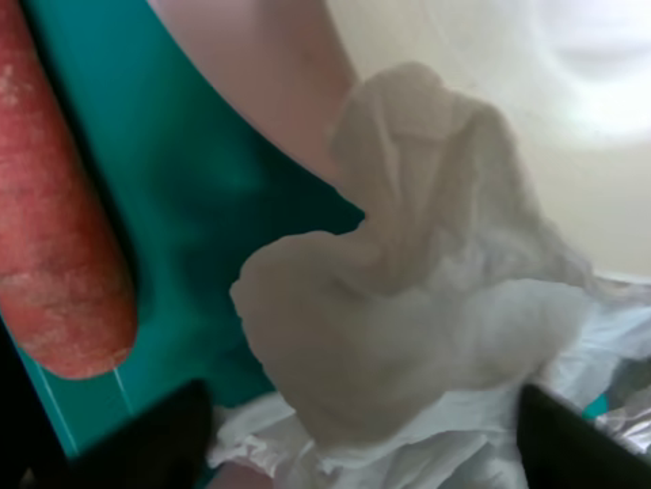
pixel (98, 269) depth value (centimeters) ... 11.5
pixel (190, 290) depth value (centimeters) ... 13.6
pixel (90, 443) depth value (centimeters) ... 15.3
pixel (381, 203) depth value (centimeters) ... 8.2
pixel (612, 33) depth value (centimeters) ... 8.9
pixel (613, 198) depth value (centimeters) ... 8.8
